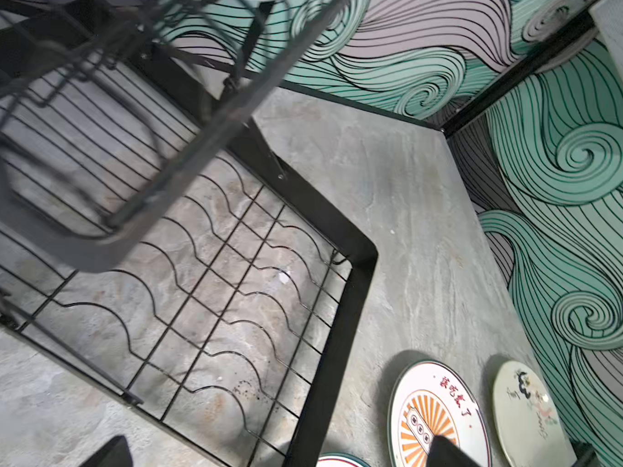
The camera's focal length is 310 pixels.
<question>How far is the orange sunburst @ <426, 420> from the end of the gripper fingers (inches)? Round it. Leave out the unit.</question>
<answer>16</answer>
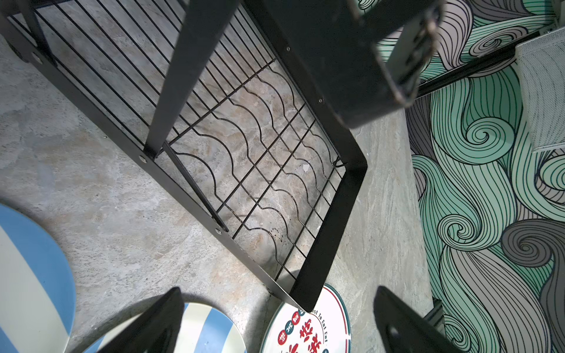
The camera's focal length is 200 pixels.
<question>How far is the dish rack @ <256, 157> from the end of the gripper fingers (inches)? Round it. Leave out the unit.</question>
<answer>9</answer>
